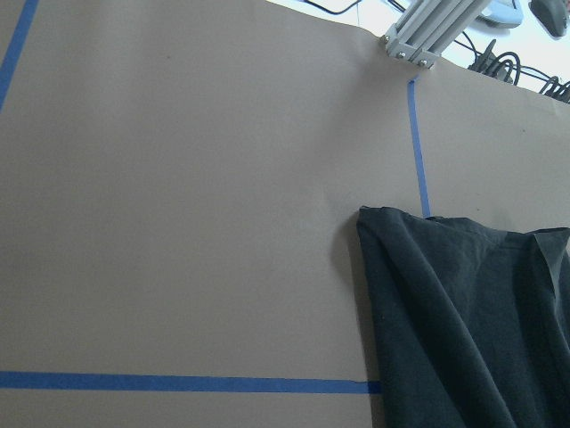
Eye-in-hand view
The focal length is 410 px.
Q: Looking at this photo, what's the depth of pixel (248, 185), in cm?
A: 37.0 centimeters.
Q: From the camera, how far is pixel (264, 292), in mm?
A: 338 millimeters.
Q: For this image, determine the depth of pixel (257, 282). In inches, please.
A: 13.3 inches.
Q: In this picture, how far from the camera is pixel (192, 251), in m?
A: 0.329 meters.
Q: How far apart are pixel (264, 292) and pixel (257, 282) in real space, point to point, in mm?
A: 10 millimeters.
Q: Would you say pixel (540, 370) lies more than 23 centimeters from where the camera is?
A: Yep.
